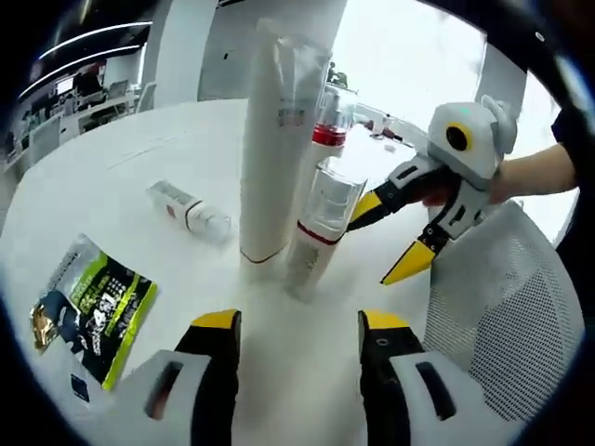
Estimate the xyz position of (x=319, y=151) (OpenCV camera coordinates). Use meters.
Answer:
(0.014, -0.053, 0.141)

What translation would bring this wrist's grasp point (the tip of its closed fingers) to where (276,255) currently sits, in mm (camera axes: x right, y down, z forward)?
(-18, -24, 34)

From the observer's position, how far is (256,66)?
6.4cm

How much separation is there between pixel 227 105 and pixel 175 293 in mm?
974

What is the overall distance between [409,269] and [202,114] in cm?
80.0

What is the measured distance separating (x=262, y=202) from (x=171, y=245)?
0.430ft

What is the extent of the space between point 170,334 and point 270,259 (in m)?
0.108

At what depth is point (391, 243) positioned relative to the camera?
26.5cm

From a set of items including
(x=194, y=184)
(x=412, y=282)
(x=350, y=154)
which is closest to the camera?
(x=412, y=282)

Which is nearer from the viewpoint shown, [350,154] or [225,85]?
[350,154]

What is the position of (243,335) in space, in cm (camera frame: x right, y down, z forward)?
(-4.6, 9.0, 13.1)

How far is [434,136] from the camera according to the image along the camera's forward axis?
0.138 metres

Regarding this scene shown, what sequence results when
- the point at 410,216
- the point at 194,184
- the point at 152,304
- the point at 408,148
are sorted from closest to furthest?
the point at 152,304, the point at 194,184, the point at 410,216, the point at 408,148

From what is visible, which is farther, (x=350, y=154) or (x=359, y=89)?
(x=359, y=89)

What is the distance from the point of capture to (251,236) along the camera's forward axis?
0.450ft

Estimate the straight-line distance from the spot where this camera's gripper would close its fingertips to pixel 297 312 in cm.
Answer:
4.6

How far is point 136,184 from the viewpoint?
0.743 feet

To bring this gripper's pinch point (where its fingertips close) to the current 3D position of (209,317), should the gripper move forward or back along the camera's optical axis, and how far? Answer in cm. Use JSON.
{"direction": "back", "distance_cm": 3.6}

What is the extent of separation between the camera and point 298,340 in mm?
140

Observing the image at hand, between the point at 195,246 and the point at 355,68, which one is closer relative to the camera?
the point at 195,246

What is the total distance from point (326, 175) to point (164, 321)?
16.5 cm

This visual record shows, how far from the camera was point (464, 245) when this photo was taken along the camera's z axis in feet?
0.702

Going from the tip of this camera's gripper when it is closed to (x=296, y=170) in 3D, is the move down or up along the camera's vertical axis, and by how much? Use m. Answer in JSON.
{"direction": "up", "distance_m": 0.082}

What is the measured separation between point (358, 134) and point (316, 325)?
0.955 m

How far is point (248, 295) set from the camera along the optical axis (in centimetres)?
16.1

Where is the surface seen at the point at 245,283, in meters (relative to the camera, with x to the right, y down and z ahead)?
(-0.050, 0.056, 0.169)

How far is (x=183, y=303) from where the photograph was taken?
135mm
